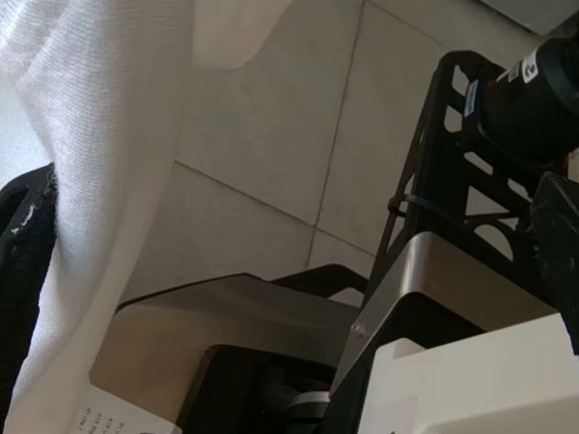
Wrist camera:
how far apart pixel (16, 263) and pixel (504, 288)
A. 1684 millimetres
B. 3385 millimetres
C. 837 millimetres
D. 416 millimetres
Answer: D
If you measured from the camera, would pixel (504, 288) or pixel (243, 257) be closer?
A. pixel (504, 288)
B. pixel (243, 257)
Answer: A
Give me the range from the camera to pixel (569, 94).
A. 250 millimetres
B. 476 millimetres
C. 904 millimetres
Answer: B
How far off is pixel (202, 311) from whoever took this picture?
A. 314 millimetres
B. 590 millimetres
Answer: B
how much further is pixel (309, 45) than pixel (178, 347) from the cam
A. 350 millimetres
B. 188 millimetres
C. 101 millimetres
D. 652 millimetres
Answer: D
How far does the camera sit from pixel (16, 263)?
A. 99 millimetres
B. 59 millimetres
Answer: A
